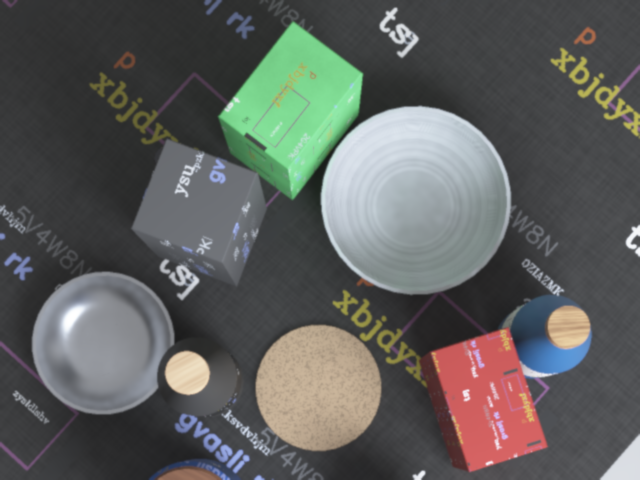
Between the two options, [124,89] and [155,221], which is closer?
[155,221]

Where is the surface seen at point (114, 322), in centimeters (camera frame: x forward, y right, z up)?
(148.1, -17.3, -6.9)

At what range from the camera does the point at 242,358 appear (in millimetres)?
1481

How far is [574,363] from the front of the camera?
1.34 metres

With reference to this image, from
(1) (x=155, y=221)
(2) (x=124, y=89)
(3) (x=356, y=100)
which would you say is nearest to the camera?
(1) (x=155, y=221)

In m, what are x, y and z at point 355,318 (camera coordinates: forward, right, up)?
(1.485, 0.030, -0.066)

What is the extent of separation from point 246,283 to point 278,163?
0.618 feet

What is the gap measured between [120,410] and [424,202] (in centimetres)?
30.8

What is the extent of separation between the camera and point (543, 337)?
128.6 centimetres

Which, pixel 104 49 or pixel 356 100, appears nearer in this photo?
pixel 356 100

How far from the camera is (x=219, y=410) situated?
137.2cm

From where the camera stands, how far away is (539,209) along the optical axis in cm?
149.4

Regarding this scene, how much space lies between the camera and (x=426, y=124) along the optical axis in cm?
147.4

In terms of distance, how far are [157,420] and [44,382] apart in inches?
3.94

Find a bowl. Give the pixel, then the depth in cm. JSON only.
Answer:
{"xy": [101, 342], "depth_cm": 147.9}

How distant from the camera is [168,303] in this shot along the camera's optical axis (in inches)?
58.52

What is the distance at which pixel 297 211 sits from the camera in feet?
4.90

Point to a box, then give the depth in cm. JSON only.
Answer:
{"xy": [292, 110], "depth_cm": 132.3}

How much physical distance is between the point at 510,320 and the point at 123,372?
1.084ft
